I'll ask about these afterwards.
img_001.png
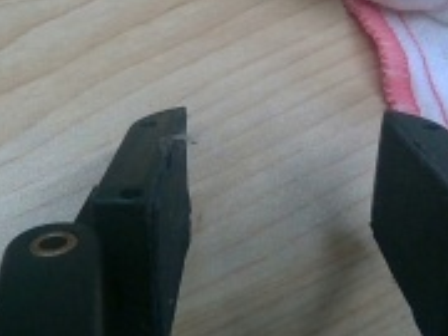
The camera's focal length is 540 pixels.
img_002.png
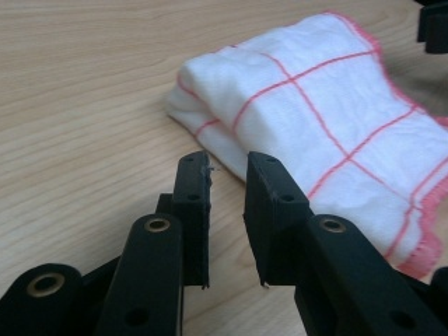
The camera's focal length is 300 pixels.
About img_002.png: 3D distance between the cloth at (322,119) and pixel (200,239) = 9.7 cm
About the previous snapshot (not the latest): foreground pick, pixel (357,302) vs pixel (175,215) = Pixel (175,215)
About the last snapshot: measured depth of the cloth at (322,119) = 14.7 cm
